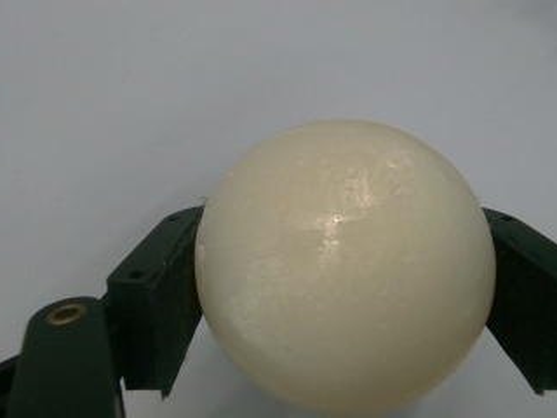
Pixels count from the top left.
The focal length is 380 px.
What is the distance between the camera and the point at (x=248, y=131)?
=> 17.7 cm
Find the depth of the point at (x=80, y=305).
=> 6.8 cm
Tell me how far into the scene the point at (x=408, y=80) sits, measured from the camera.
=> 18.9 cm
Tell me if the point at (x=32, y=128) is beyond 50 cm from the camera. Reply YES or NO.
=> NO
